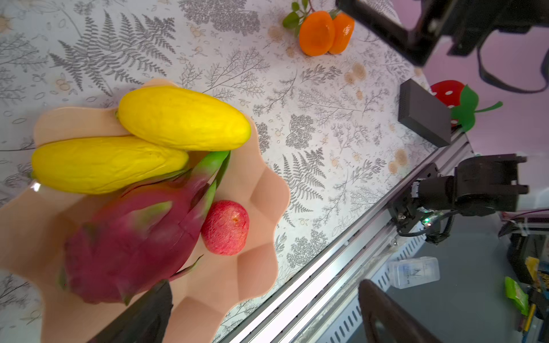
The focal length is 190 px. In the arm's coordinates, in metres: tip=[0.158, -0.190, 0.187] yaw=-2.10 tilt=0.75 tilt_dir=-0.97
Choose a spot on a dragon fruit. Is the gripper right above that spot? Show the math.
Dragon fruit: at (130, 249)
Spot straight below the gripper: (222, 252)
Error right in the picture: about -0.077 m
Error up in the picture: about 0.012 m
Picture right, in the arm's axes = (cos(yaw), sin(yaw)) = (cos(-2.10), sin(-2.10)) = (-0.505, -0.863)
Picture up, in the arm's axes = (-sin(yaw), cos(yaw)) = (0.863, -0.505)
Move = error right * picture right + error up * picture up = -0.077 * (-0.505, -0.863) + 0.012 * (0.863, -0.505) = (0.049, 0.060) m
Target = tip + move = (0.158, -0.190) + (0.049, 0.060) = (0.207, -0.130) m
Length of the move = sqrt(0.049^2 + 0.060^2) = 0.077 m
Lined up (within 0.02 m)? 0.077 >= 0.02, so no
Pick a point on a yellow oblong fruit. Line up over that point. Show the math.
Yellow oblong fruit: at (96, 165)
Spot straight below the gripper: (222, 252)
Error right in the picture: about -0.113 m
Error up in the picture: about 0.076 m
Picture right, in the arm's axes = (cos(yaw), sin(yaw)) = (cos(-2.10), sin(-2.10)) = (-0.505, -0.863)
Picture up, in the arm's axes = (-sin(yaw), cos(yaw)) = (0.863, -0.505)
Move = error right * picture right + error up * picture up = -0.113 * (-0.505, -0.863) + 0.076 * (0.863, -0.505) = (0.123, 0.059) m
Target = tip + move = (0.158, -0.190) + (0.123, 0.059) = (0.281, -0.131) m
Length of the move = sqrt(0.123^2 + 0.059^2) = 0.136 m
Lined up already (within 0.02 m)? 0.136 >= 0.02, so no
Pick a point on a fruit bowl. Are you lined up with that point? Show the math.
Fruit bowl: at (44, 215)
Spot straight below the gripper: (222, 252)
Error right in the picture: about -0.152 m
Error up in the picture: about 0.038 m
Picture right, in the arm's axes = (cos(yaw), sin(yaw)) = (cos(-2.10), sin(-2.10)) = (-0.505, -0.863)
Picture up, in the arm's axes = (-sin(yaw), cos(yaw)) = (0.863, -0.505)
Move = error right * picture right + error up * picture up = -0.152 * (-0.505, -0.863) + 0.038 * (0.863, -0.505) = (0.110, 0.112) m
Target = tip + move = (0.158, -0.190) + (0.110, 0.112) = (0.268, -0.078) m
Length of the move = sqrt(0.110^2 + 0.112^2) = 0.157 m
Lined up (within 0.02 m)? 0.157 >= 0.02, so no
